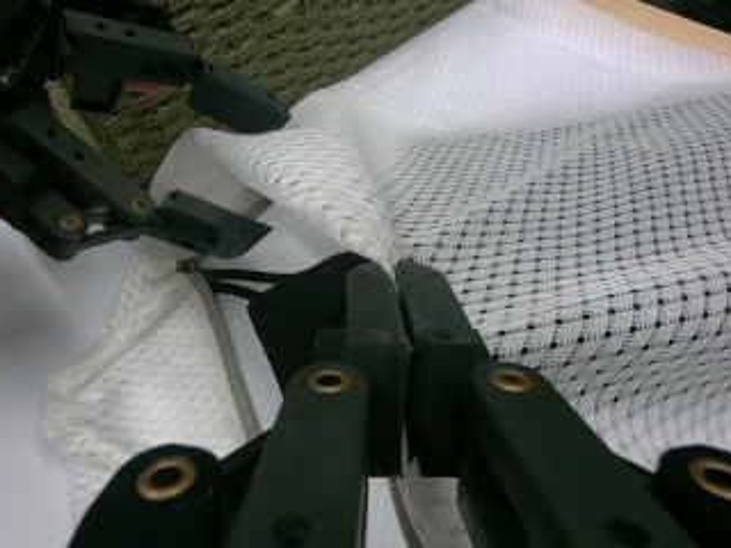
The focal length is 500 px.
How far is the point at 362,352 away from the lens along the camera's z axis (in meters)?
0.08

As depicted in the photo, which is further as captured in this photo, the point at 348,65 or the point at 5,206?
the point at 348,65

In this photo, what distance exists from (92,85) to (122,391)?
13.6 cm

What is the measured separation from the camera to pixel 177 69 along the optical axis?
19.9 cm

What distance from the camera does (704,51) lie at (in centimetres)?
36.2

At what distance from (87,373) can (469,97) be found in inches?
11.56

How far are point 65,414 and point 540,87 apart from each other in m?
0.35

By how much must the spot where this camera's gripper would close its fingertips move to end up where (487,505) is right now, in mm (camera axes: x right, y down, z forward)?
(12, 26, -43)

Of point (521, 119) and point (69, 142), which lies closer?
point (69, 142)

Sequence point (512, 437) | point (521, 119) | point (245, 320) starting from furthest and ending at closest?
point (521, 119), point (245, 320), point (512, 437)

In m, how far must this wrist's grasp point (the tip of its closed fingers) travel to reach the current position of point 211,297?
0.17

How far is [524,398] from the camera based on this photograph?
0.07m

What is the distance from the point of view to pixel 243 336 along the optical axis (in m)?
0.24

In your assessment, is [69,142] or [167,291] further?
[167,291]

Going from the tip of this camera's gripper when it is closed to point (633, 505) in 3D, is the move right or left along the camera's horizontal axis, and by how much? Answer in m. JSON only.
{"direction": "right", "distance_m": 0.022}

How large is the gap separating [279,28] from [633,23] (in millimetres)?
280

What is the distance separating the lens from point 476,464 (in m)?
0.07

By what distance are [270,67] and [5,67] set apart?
192 mm

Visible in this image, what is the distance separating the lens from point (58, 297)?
26.6 cm

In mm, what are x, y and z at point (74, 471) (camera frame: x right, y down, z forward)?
(-125, 85, 208)

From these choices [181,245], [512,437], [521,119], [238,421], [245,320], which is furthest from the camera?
[521,119]

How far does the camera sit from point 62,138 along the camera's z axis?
15.5 cm

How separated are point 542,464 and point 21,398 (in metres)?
0.26

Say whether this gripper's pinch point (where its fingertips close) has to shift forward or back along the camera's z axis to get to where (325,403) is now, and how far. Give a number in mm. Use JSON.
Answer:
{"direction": "back", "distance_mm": 44}

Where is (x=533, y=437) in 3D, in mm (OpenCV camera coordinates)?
(21, 20, 62)

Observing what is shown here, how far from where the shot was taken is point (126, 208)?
162mm

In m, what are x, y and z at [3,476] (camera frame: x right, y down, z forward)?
(-0.159, 0.089, 0.211)
